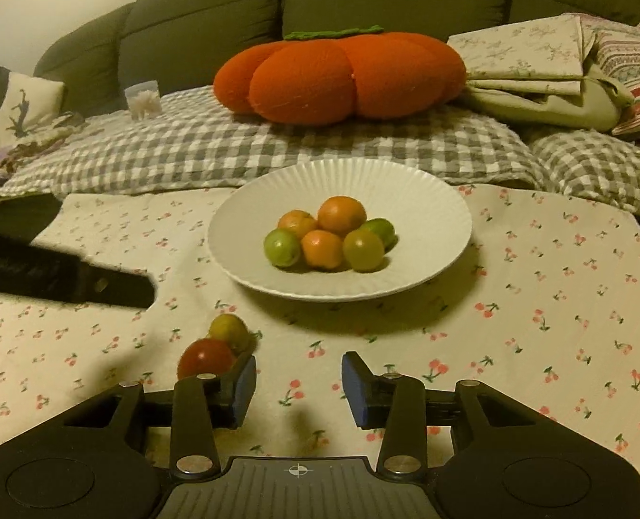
**For this image, determine the depth of point (246, 187). I need it in metres.**
0.339 metres

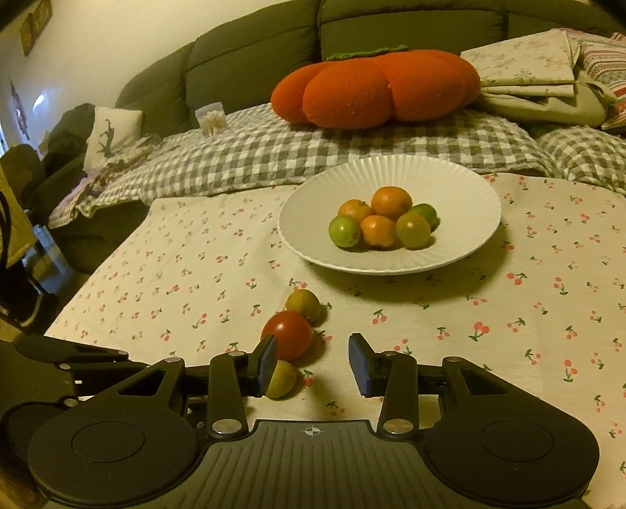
**For this image, determine the depth of point (89, 303). I need it in metres.**
0.335 metres

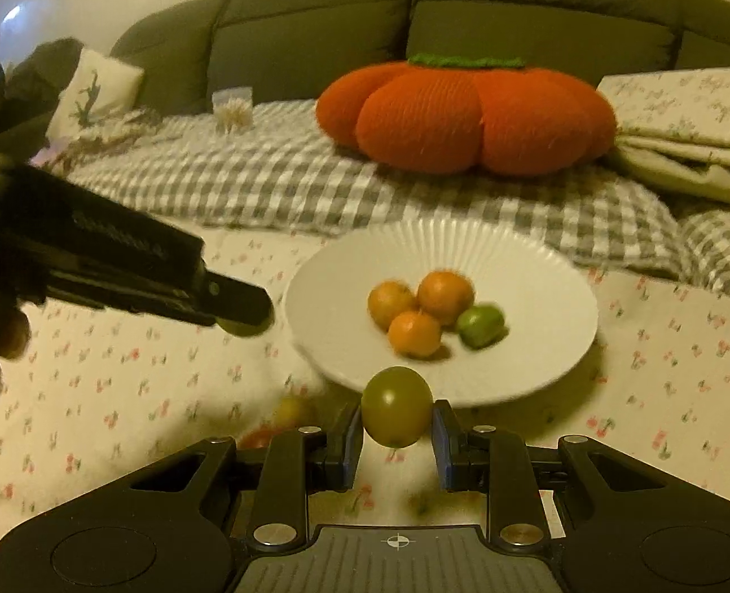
**For this image, determine the depth of point (464, 63). I need it in metres.**
0.422 metres

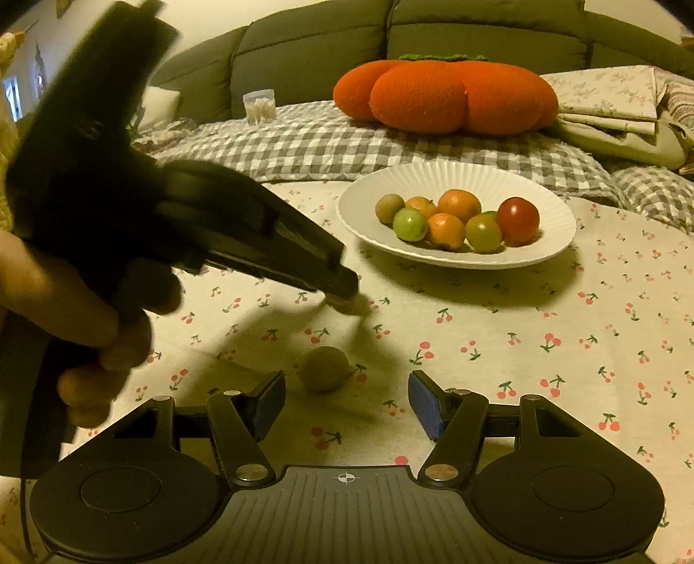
**For this image, determine the depth of point (271, 208). I need it in metres.**
0.103 metres

